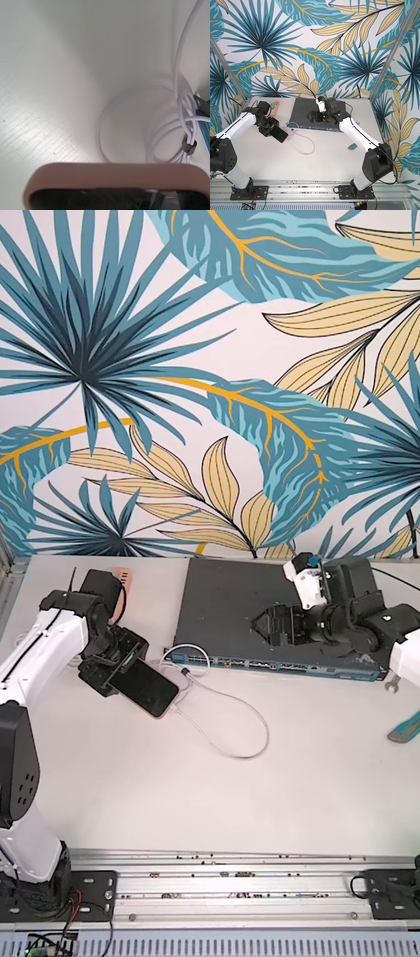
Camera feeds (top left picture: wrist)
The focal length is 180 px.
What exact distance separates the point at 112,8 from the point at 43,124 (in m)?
0.11

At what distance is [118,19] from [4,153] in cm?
15.5

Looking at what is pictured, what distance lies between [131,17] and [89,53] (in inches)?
1.75

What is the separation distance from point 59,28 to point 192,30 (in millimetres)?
118

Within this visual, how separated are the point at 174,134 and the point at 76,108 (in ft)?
0.40

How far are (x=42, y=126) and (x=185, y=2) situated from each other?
0.17 metres

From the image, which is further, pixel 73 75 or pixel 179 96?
pixel 179 96

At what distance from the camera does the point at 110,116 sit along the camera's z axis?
0.18 m

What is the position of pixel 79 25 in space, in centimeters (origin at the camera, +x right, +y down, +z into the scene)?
(-1.9, -5.8, 14.9)

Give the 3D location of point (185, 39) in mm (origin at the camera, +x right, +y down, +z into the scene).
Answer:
(75, -57, 167)

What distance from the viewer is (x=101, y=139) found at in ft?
0.63

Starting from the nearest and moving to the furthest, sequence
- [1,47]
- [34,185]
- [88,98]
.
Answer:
[34,185]
[1,47]
[88,98]

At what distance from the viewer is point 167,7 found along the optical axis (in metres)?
0.16

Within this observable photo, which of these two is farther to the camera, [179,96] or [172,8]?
[179,96]

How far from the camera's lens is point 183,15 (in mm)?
161

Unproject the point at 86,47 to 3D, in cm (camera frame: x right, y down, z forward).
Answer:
(-1.4, -4.4, 15.6)

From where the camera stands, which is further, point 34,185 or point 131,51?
point 131,51

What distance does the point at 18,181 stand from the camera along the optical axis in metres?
0.19

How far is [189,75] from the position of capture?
0.601ft

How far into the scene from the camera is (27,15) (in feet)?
0.46

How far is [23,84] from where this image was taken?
15.8 cm

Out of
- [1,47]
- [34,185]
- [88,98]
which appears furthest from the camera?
[88,98]

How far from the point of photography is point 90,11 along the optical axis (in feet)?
0.48
